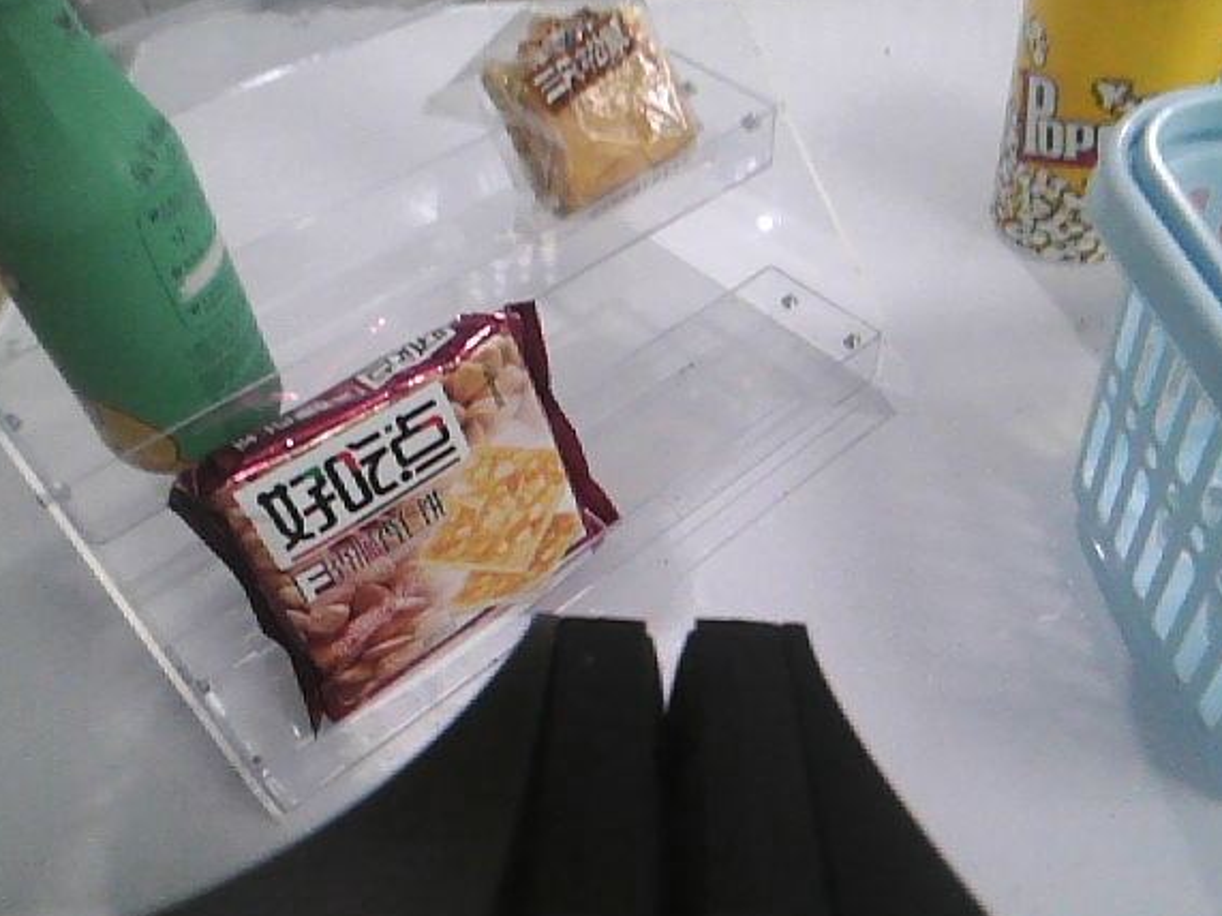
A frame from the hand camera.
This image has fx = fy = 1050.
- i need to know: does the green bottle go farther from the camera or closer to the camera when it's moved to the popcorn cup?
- farther
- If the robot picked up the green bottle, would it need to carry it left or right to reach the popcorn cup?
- right
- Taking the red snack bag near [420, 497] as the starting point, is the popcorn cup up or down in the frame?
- up
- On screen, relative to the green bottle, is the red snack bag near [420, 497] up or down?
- down
